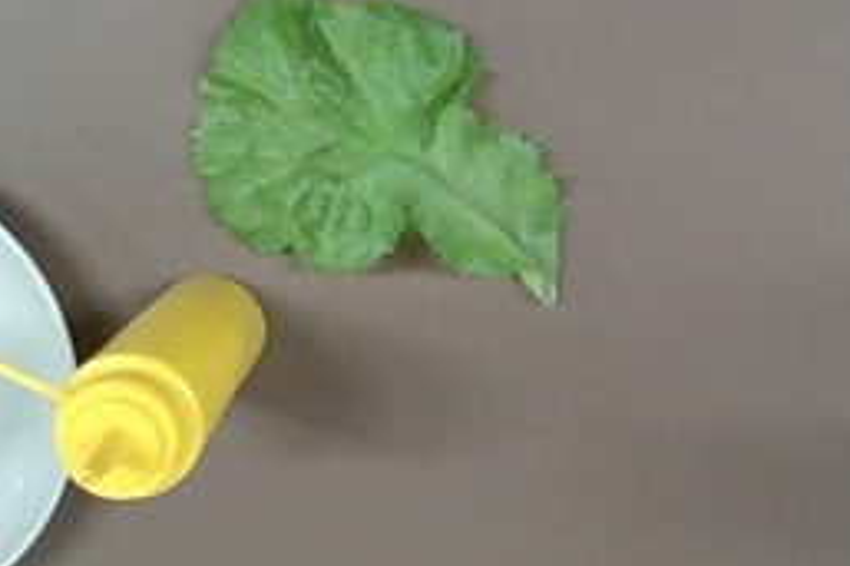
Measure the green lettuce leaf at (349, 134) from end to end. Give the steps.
Actual size ≈ 14.4 cm
Opposite edges: (199, 112), (543, 163)
Size in the image = sqrt((543 - 199)^2 + (163 - 112)^2) = 348 px
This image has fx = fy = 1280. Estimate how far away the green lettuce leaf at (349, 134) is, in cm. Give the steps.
Depth = focal length * actual size / size in the image = 1280 * 14.4 / 348 = 53.0 cm
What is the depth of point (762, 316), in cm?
54.0
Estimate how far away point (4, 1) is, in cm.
52.8
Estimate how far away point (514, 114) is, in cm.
53.1
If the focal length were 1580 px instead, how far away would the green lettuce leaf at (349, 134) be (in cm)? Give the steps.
Depth = focal length * actual size / size in the image = 1580 * 14.4 / 348 = 65.4 cm
